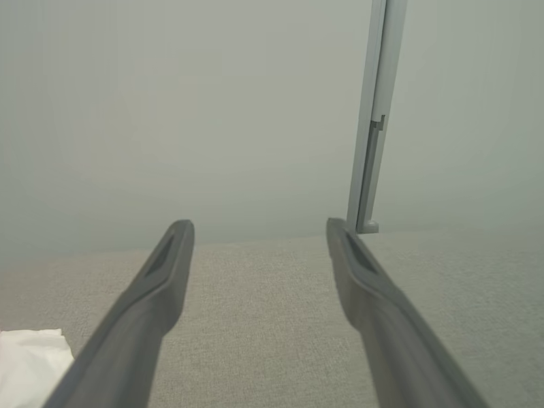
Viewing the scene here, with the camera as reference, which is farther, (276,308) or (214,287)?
(214,287)

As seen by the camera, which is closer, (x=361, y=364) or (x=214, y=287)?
(x=361, y=364)

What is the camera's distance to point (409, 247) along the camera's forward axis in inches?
18.82

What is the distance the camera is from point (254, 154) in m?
0.718

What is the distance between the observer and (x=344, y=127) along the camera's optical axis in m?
0.734

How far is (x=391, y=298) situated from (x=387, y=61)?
2.421ft

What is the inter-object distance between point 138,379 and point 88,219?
0.733 m

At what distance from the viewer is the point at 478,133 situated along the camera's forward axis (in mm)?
800

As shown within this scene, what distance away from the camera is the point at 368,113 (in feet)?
2.418

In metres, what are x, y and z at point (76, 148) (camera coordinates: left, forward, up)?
(0.380, 0.640, 0.109)

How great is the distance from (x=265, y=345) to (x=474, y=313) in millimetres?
218

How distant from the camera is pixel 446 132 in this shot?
78.6 centimetres

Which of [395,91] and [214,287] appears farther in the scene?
[395,91]

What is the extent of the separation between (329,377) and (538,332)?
0.711ft

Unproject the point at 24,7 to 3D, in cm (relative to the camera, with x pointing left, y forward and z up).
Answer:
(41.4, 53.6, 32.9)

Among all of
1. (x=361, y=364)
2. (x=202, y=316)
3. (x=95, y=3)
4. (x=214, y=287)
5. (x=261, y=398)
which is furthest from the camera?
(x=95, y=3)

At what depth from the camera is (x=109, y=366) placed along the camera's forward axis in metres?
0.059

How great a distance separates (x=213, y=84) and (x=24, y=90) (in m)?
0.339

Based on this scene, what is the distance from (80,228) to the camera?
27.68 inches

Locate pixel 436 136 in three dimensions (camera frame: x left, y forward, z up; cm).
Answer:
(-38.6, 78.7, 15.8)

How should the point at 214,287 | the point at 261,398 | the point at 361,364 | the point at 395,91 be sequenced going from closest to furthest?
the point at 261,398 < the point at 361,364 < the point at 214,287 < the point at 395,91

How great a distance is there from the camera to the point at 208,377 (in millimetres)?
270

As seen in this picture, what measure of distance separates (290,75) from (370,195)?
347mm
